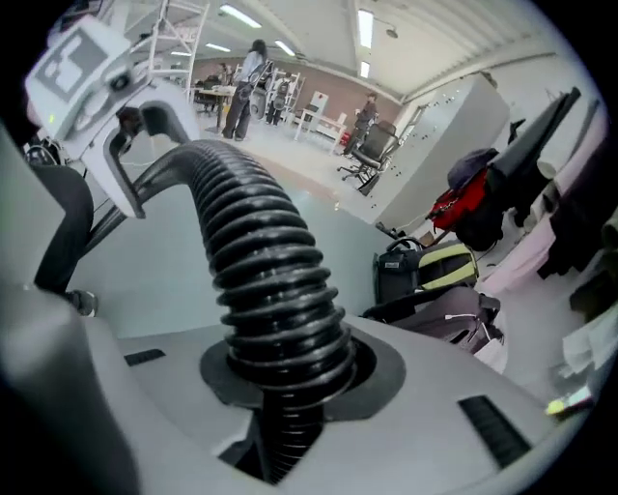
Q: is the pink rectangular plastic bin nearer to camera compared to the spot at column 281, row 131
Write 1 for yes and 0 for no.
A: Not visible.
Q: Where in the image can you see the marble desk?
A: Can't see any marble desk.
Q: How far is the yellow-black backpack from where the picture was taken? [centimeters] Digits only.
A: 43
